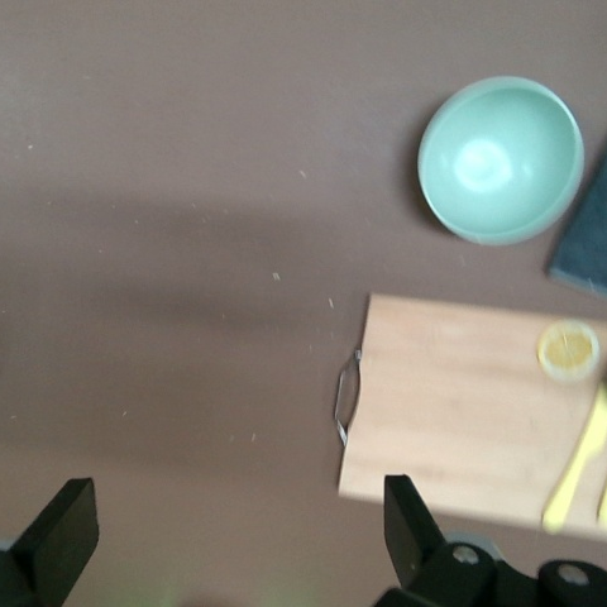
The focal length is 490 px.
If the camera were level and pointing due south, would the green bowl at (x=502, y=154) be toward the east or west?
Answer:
west
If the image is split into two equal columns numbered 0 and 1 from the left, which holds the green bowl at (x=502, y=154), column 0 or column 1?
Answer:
column 1
